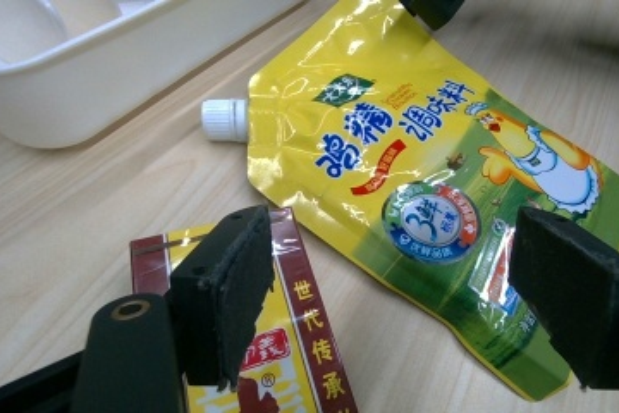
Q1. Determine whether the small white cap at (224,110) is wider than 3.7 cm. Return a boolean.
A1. False

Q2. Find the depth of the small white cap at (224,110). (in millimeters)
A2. 178 mm

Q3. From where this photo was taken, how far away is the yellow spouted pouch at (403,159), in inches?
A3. 7.1 in

